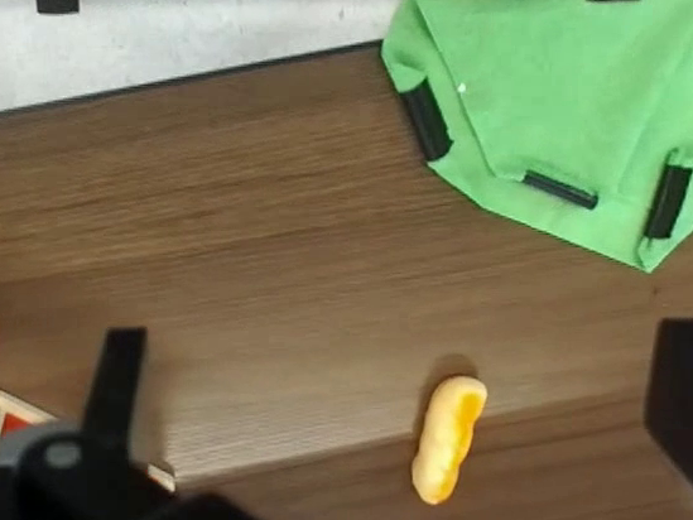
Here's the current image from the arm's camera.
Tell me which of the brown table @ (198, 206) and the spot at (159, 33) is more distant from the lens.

the spot at (159, 33)

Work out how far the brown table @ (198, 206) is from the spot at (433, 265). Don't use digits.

one hundred fifty-six millimetres

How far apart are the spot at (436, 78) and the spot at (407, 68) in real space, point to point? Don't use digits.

nineteen millimetres

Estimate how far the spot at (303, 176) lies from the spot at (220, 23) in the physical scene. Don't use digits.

seven hundred twenty-one millimetres

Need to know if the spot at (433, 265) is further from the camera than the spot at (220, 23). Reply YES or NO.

NO

